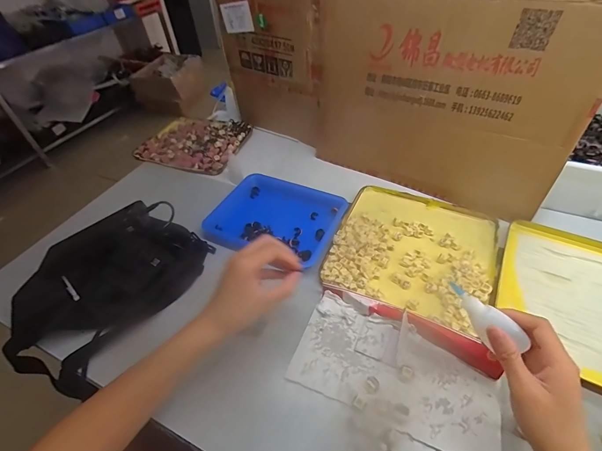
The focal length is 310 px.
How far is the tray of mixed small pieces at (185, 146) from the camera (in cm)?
77.3
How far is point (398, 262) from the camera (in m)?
0.494
